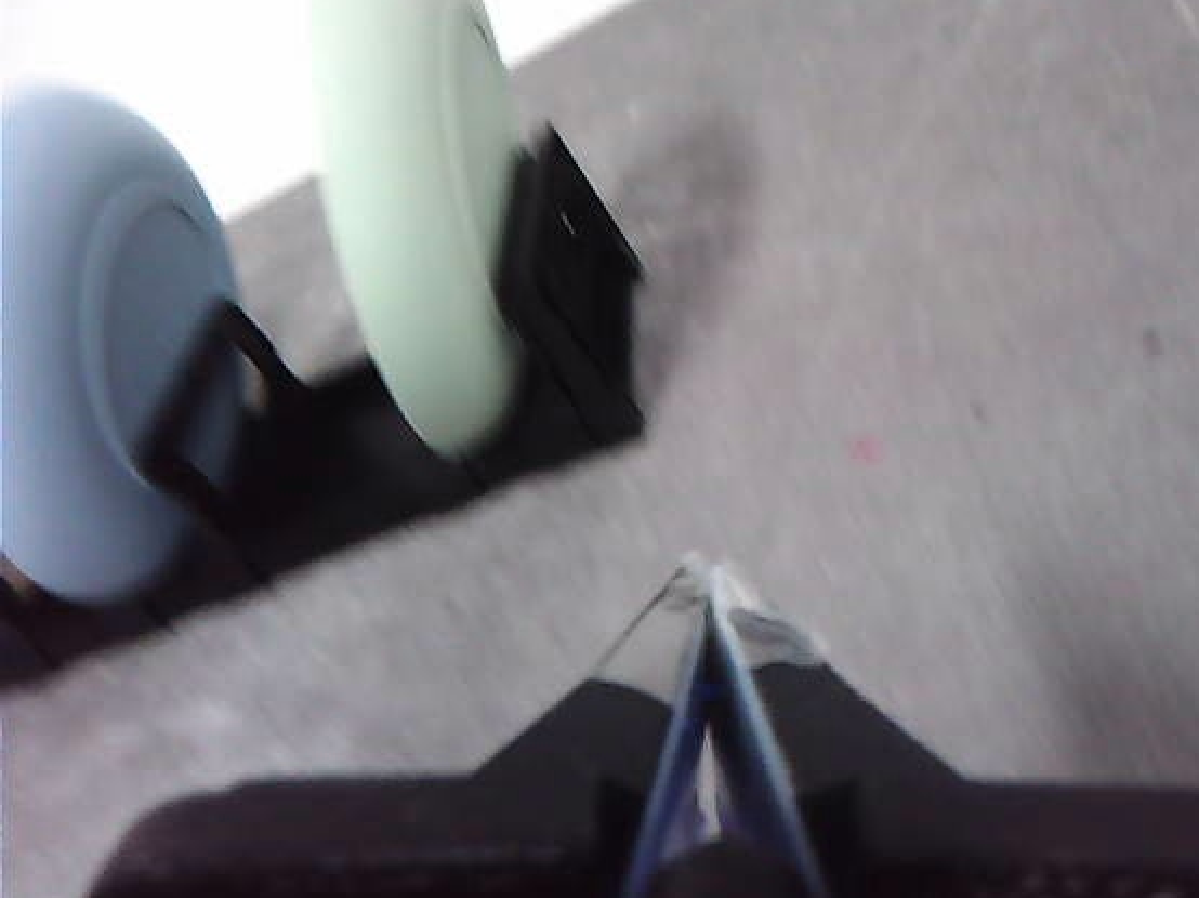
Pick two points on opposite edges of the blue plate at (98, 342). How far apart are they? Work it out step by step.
Real span ≈ 19.5 cm
Opposite edges: (119, 107), (119, 600)
Apparent span = 600 - 107 = 493 px
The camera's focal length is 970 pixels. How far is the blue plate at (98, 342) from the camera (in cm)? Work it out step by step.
Distance = focal length × real span / apparent span = 970 × 19.5 / 493 = 38.4 cm
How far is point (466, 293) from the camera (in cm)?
30.7
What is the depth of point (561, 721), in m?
0.088
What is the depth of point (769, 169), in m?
0.467
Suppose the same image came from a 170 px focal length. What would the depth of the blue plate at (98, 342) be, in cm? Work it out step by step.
Distance = focal length × real span / apparent span = 170 × 19.5 / 493 = 6.7 cm
